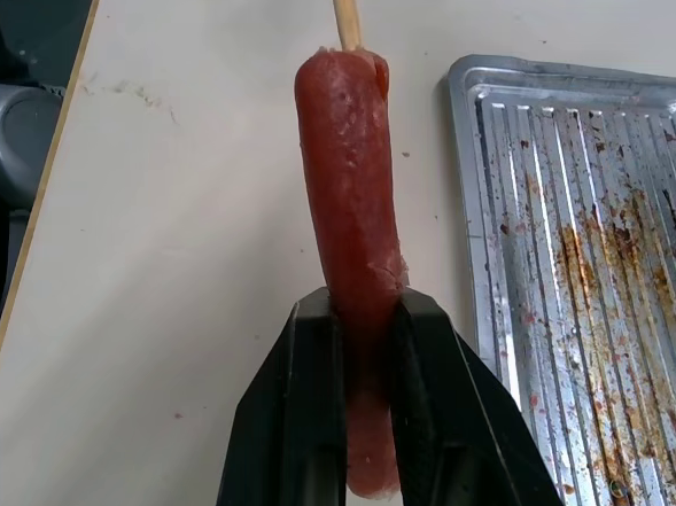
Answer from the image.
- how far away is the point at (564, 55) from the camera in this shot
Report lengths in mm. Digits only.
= 234
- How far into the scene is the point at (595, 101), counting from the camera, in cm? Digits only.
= 22.0
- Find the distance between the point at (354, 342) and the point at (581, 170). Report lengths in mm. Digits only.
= 172
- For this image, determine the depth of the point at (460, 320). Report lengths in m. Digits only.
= 0.180
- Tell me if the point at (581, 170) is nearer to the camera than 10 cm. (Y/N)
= N
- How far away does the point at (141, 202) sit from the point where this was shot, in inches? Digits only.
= 7.4
